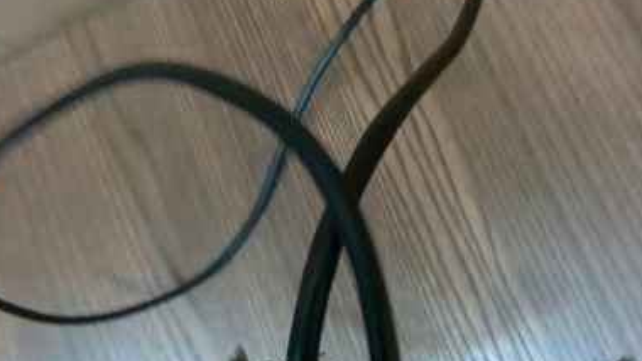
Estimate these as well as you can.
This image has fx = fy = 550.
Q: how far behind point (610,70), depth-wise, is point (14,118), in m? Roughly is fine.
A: about 0.06 metres
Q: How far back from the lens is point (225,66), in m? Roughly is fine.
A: about 0.32 metres
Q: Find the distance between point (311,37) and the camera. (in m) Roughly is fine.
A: about 0.31 metres
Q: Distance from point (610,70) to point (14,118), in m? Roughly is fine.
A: about 0.35 metres
